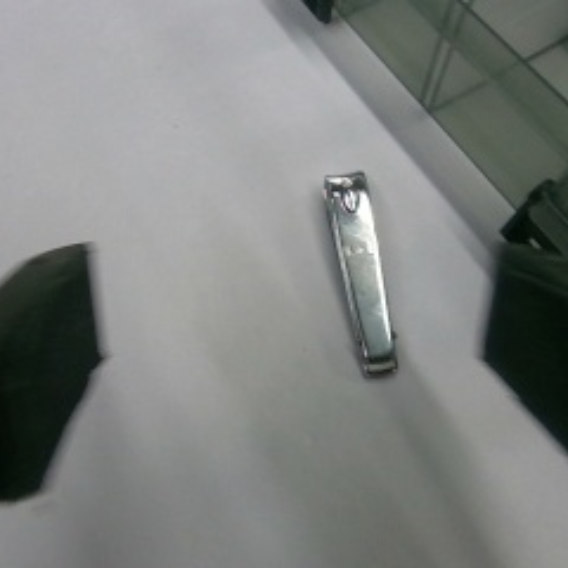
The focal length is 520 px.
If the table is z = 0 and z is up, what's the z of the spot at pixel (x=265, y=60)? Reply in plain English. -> Measured up from the table, the spot at pixel (x=265, y=60) is at 0 mm.
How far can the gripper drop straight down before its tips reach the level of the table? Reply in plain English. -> To bring its tips level with the table, the hand must descend 29 mm.
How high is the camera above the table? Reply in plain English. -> The camera is 137 mm above the table.
